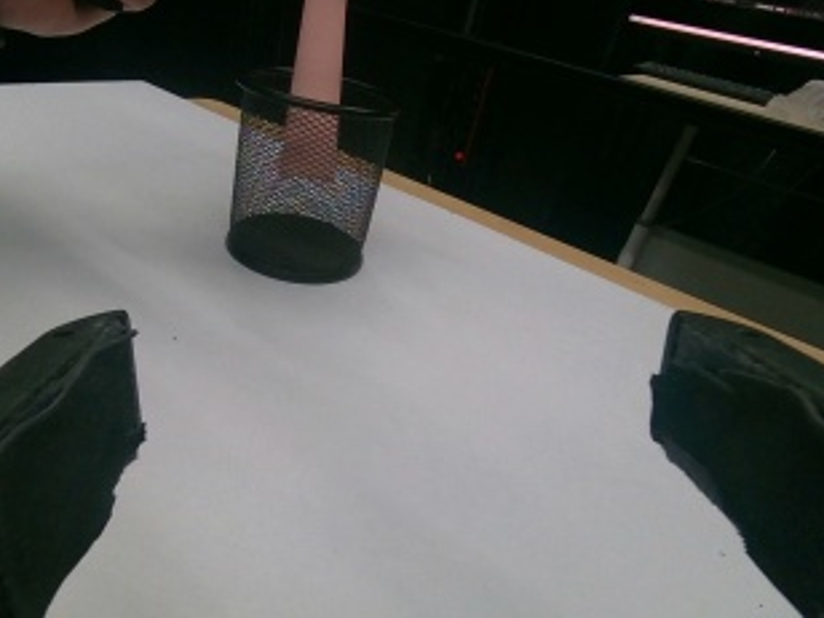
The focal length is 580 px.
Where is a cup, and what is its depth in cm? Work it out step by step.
Position in the image: (314, 143)
Endpoints: (284, 280), (316, 103)
Size in pixels = √((316 - 284)² + (280 - 103)²) = 180 px
Physical size ≈ 9.5 cm
Distance from the camera = focal length · physical size / size in pixels = 580 · 9.5 / 180 = 30.6 cm
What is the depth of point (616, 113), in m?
1.590
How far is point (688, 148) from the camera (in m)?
1.469
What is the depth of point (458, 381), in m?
0.271
